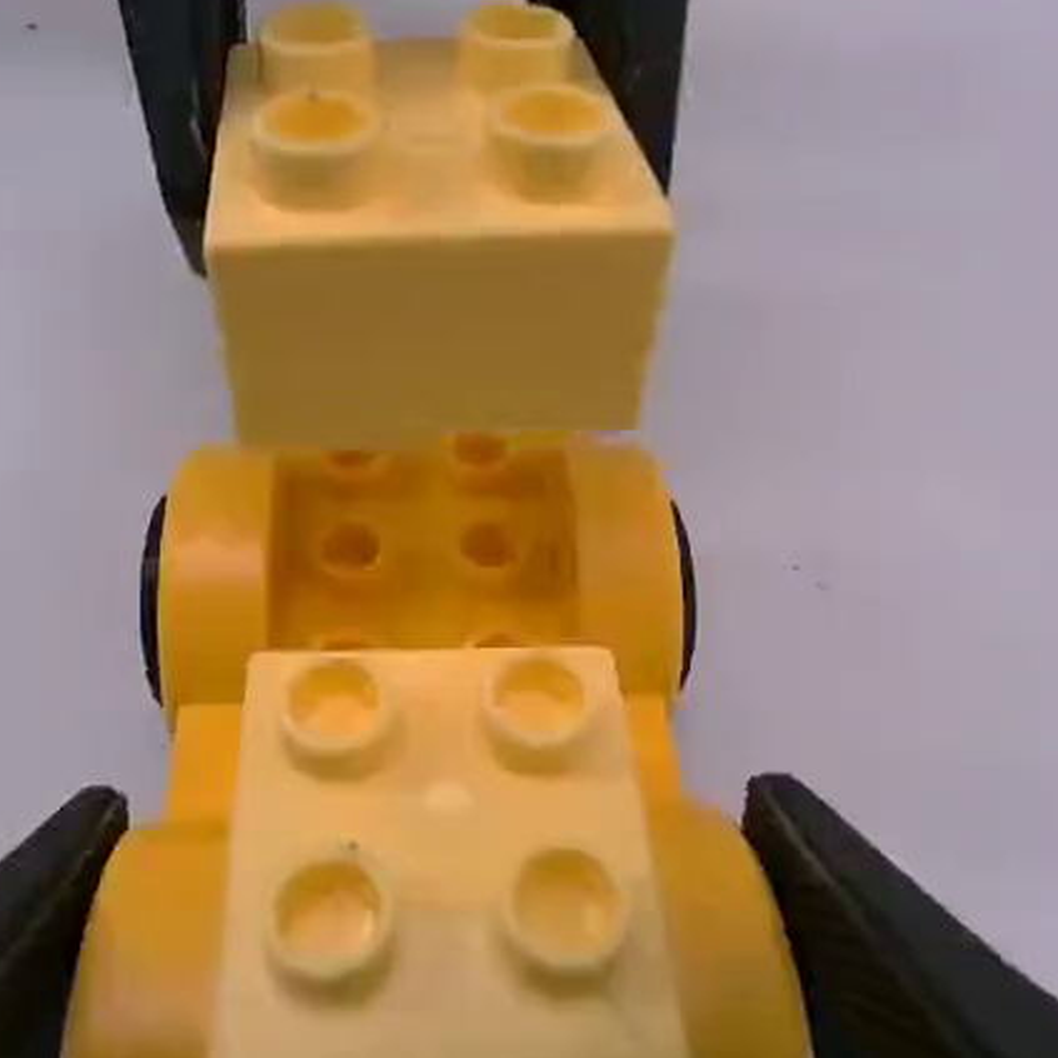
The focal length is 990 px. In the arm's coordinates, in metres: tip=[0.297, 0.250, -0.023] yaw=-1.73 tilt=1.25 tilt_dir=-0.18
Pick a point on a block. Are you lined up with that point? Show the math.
Block: at (443, 901)
Going straight down, the gripper lands at: (450, 841)
Error right in the image: about -0.002 m
Error up in the image: about -0.013 m
Image right, in the arm's axes = (cos(yaw), sin(yaw)) = (cos(-1.73), sin(-1.73)) = (-0.159, -0.987)
Image up, in the arm's axes = (-sin(yaw), cos(yaw)) = (0.987, -0.159)
Move = error right * image right + error up * image up = -0.002 * (-0.159, -0.987) + (-0.013) * (0.987, -0.159) = (-0.013, 0.004) m
Target = tip + move = (0.297, 0.250) + (-0.013, 0.004) = (0.284, 0.254) m
Length of the move = sqrt((-0.013)^2 + 0.004^2) = 0.014 m
Lined up (within 0.02 m)? 0.014 < 0.02, so yes
